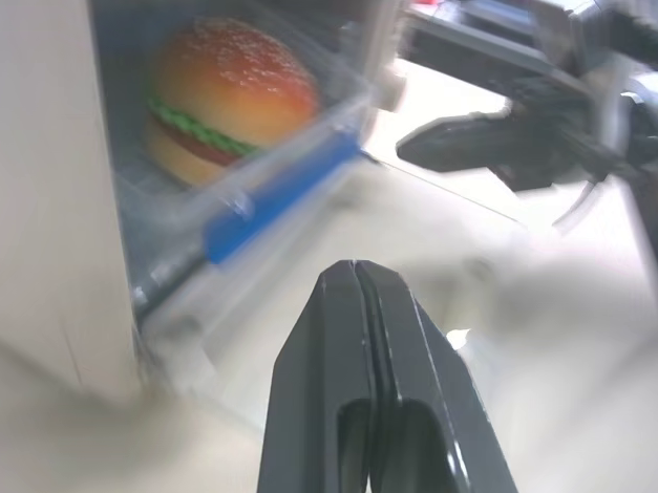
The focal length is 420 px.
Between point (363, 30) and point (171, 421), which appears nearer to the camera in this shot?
point (171, 421)

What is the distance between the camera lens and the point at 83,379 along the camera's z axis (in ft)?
0.52

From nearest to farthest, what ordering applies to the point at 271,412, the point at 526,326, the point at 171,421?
1. the point at 271,412
2. the point at 171,421
3. the point at 526,326

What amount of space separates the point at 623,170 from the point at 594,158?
0.02 metres

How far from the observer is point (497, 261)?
0.29 m

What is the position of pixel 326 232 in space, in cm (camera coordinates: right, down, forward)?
(-0.1, -0.9, 27.1)

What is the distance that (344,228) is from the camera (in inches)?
11.02

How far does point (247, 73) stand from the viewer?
0.21m

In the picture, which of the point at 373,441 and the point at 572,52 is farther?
the point at 572,52

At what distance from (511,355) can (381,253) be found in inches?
3.83

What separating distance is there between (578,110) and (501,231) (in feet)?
0.38

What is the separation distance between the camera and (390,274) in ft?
0.27

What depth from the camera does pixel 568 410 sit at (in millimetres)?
213

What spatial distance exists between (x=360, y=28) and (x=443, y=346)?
273mm

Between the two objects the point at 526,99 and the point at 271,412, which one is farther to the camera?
the point at 526,99

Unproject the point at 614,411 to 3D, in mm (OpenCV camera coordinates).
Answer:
(152, 88, 218)

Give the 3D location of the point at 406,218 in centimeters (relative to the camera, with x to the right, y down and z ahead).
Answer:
(5.7, -2.0, 30.4)

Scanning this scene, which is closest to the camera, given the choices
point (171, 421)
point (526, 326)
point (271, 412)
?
point (271, 412)

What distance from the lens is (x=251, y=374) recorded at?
18.7cm

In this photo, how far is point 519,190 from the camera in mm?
261

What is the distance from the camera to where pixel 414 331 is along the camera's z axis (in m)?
0.07

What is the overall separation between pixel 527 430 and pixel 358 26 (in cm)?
26.7

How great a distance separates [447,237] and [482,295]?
53 mm
